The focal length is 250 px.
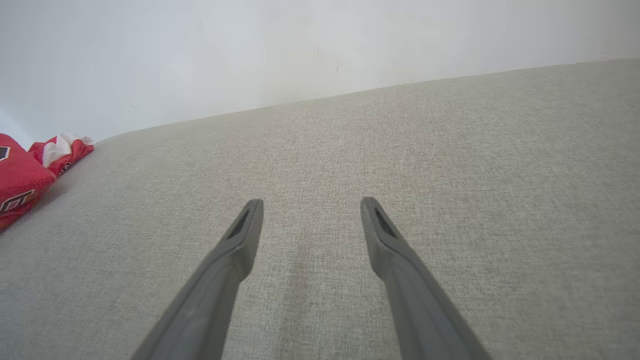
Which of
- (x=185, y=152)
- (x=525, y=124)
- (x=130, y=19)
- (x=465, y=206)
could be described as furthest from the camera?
(x=130, y=19)

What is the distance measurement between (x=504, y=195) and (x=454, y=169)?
0.118ft

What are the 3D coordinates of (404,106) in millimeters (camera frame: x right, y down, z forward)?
(92, -102, 267)

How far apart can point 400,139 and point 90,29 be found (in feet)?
2.52

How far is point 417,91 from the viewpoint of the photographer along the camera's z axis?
29.2cm

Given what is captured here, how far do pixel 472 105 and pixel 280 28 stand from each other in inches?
15.86

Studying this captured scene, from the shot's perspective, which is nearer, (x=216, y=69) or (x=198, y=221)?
(x=198, y=221)

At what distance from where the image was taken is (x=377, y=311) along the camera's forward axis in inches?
4.83

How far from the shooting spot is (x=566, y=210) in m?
0.13

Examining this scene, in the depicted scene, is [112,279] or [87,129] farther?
[87,129]

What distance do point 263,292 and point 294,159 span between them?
0.417 feet

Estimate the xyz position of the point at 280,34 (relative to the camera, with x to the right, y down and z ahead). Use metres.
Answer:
(-0.078, -0.323, 0.475)

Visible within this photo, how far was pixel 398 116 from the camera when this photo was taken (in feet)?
0.82

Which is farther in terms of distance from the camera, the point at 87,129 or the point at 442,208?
the point at 87,129

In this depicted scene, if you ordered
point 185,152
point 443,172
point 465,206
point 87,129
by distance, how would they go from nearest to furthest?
point 465,206, point 443,172, point 185,152, point 87,129

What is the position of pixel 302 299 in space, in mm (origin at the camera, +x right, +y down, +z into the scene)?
(-10, 56, 136)

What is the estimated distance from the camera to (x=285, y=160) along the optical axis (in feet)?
0.76

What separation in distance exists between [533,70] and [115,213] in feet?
1.61

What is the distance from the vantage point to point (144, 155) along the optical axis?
0.33 meters

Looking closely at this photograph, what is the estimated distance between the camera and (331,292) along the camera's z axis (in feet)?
0.44

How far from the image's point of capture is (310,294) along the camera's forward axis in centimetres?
13.6

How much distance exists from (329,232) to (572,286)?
4.94 inches

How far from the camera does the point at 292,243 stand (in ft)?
0.53
